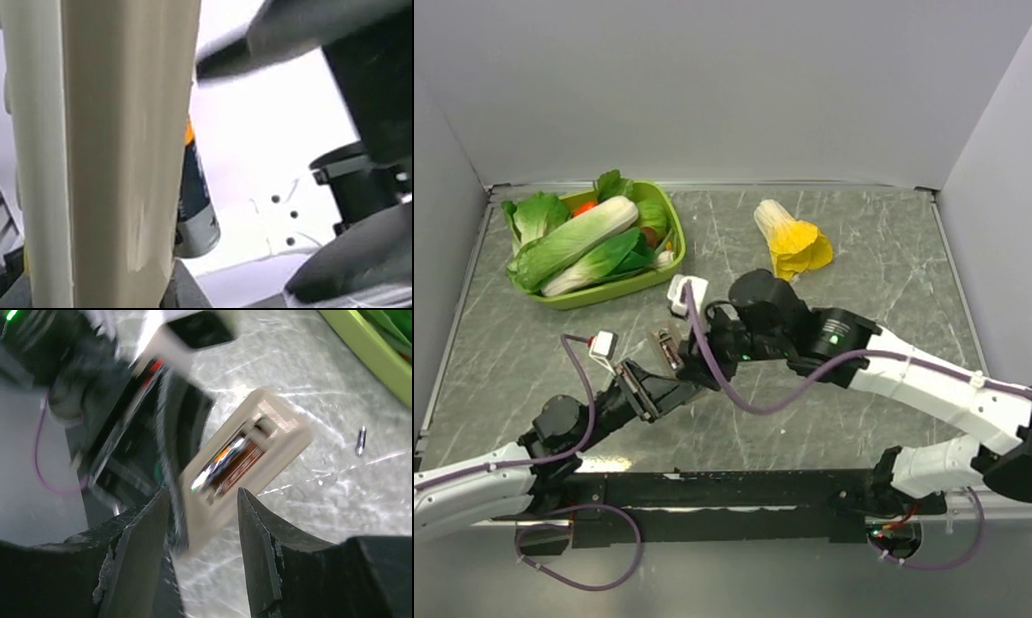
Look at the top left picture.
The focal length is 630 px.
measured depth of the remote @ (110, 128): 3 inches
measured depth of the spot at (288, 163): 32 inches
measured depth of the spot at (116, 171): 3 inches
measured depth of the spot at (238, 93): 30 inches
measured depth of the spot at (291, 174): 32 inches
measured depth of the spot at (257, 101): 31 inches
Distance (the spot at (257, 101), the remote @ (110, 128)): 28 inches
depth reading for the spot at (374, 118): 7 inches
